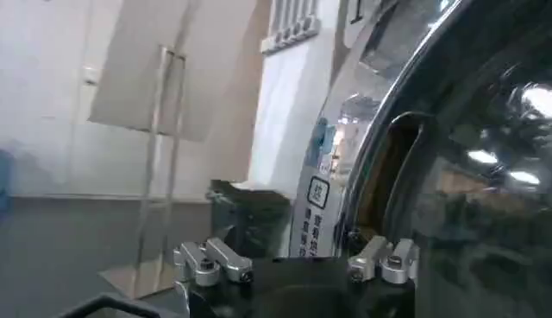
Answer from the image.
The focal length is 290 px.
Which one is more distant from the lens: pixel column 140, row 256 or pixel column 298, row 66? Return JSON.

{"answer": "pixel column 298, row 66"}

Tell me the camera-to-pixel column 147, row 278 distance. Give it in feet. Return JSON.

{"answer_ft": 4.3}

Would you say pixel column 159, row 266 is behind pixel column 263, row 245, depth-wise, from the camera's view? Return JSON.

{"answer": false}

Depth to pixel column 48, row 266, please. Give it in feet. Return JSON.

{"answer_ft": 4.2}

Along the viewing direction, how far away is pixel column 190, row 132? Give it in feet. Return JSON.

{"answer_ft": 4.8}

